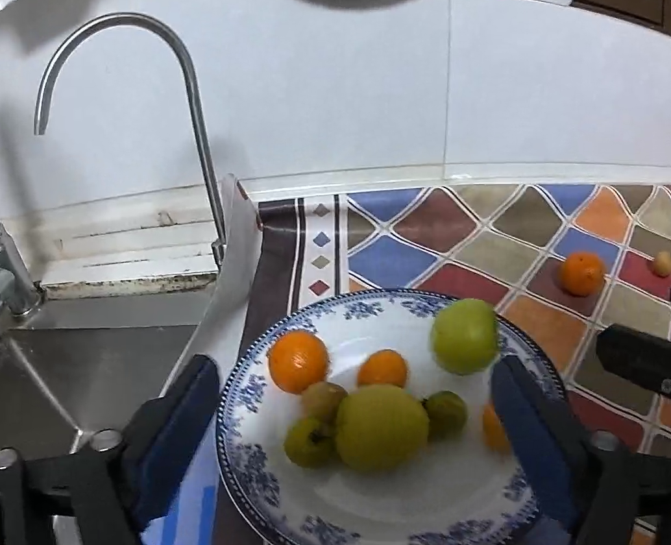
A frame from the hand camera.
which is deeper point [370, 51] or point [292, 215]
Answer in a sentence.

Point [292, 215] is more distant.

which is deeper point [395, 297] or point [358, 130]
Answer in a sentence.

Point [358, 130] is more distant.

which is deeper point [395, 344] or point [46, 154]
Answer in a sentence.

Point [46, 154] is more distant.

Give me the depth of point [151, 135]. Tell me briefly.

Roughly 36.3 cm.

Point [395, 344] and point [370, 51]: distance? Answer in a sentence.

The distance is about 26.3 cm.

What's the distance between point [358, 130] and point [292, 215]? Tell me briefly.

Around 10.8 cm, point to point.

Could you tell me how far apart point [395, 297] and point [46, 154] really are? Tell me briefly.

Around 41.4 cm.

